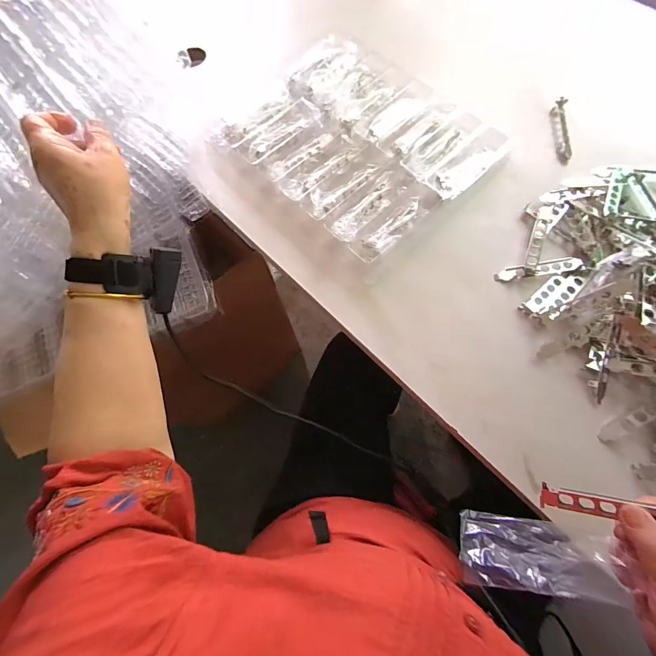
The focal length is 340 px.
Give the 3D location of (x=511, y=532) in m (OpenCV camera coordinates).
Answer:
(0.186, 0.208, 0.343)

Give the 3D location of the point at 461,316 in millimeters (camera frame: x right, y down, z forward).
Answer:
(193, -17, 489)

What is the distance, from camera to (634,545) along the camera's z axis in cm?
28.2

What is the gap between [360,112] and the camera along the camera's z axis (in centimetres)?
56.8

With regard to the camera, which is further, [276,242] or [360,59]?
[360,59]

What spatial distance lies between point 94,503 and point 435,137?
65.2cm

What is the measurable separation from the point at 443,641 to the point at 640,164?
69.9 cm

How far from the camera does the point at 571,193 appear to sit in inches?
20.21

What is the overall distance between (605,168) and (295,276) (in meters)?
0.515

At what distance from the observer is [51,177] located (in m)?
0.301

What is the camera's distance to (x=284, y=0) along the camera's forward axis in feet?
2.446

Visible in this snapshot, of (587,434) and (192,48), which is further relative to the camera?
(192,48)

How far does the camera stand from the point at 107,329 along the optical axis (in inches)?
12.10

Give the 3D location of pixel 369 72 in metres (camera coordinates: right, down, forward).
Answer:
(0.073, -0.457, 0.604)

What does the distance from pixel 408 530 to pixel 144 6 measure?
1106 millimetres

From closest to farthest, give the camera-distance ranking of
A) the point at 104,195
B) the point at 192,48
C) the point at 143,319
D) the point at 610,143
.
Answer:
the point at 104,195 < the point at 143,319 < the point at 610,143 < the point at 192,48

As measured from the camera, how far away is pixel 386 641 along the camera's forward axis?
230 millimetres

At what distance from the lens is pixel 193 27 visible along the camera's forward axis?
0.701 metres

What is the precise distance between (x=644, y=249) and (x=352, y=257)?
0.396m

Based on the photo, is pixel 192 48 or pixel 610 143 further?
pixel 192 48

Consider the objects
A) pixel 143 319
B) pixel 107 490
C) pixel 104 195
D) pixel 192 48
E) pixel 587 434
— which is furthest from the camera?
pixel 192 48

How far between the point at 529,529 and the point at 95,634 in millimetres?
361

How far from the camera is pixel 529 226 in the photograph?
0.508 metres
